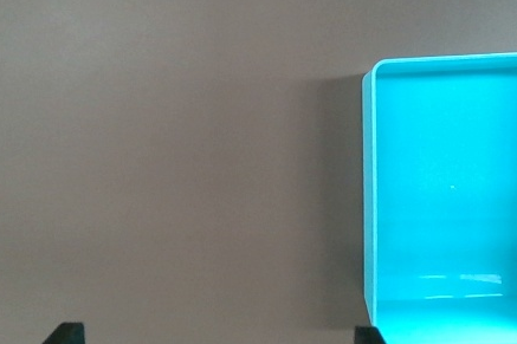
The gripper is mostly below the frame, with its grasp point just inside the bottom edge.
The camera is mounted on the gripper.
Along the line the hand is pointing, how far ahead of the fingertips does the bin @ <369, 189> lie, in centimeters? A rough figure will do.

37 cm

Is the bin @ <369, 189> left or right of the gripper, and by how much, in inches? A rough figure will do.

6 in right

